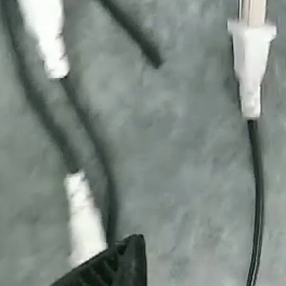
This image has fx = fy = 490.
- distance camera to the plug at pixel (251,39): 198 millimeters
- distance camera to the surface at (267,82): 216 millimeters
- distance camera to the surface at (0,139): 201 millimeters
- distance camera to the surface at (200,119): 214 millimeters
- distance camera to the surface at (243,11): 202 millimeters
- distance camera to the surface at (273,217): 230 millimeters
